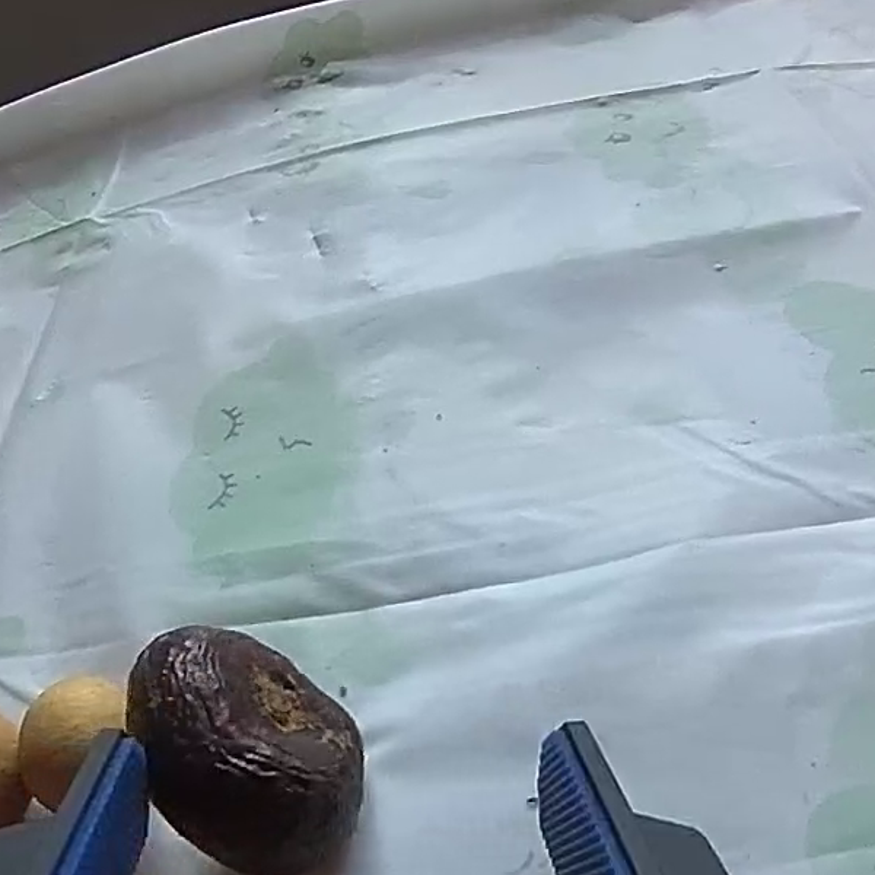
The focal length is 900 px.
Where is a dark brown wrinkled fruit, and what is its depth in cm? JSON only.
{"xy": [258, 767], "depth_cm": 12.3}
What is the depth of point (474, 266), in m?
0.232
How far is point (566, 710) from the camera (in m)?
0.147
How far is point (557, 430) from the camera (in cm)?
18.8
